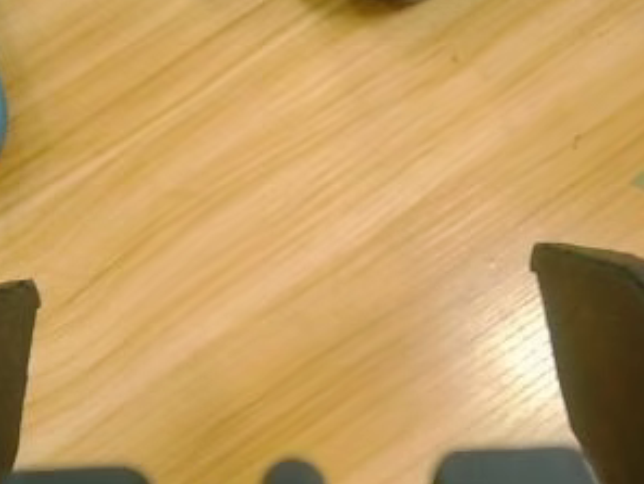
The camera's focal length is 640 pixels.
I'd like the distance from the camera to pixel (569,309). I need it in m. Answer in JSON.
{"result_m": 0.109}
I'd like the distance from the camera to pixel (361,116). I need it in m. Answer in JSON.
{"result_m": 0.283}
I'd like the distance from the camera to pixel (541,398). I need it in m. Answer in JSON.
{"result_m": 0.253}
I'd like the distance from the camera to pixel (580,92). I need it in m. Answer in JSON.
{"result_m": 0.292}
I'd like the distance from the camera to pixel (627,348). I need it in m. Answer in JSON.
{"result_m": 0.092}
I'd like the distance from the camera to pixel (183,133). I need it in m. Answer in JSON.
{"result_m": 0.277}
